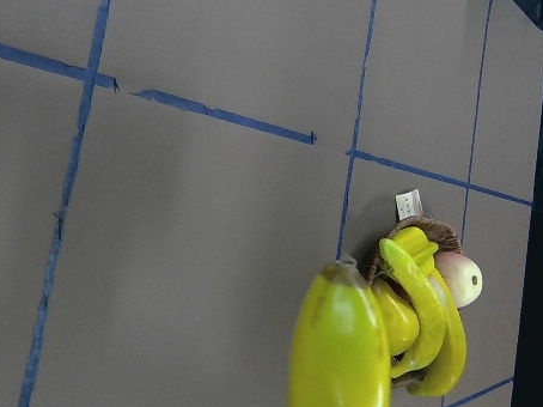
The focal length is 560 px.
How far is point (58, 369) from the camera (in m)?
0.426
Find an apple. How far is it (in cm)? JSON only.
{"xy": [462, 274], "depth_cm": 81.9}
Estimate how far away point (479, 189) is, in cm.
105.2
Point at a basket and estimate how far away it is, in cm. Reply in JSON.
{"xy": [440, 232], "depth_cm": 85.1}
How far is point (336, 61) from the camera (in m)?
0.685
